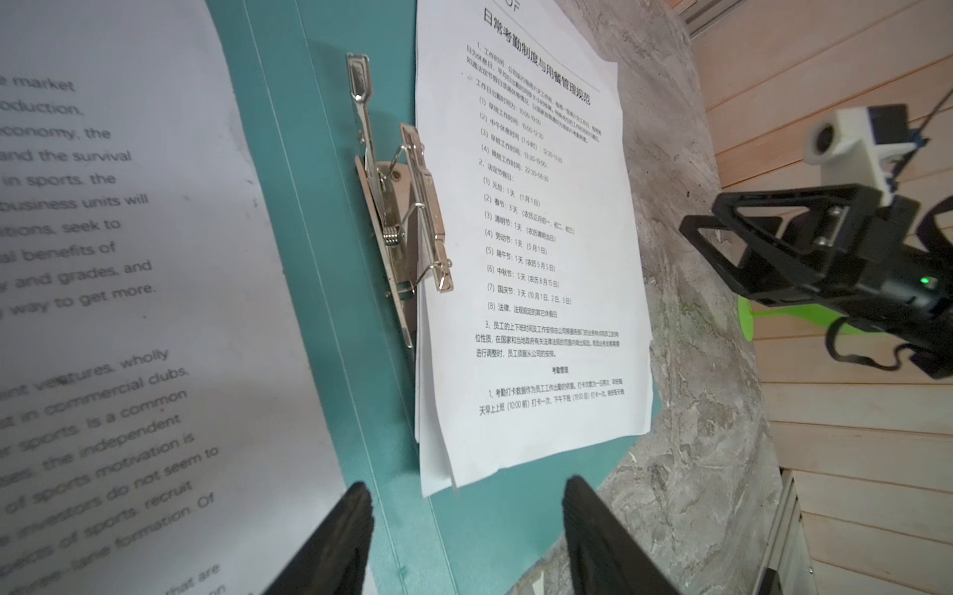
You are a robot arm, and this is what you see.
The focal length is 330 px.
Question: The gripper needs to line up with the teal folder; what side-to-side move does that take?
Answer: 0.4 centimetres to the left

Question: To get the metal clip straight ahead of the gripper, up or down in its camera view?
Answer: up

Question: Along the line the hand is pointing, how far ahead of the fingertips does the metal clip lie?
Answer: 10.2 centimetres

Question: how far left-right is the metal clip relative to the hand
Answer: 3.0 centimetres to the left

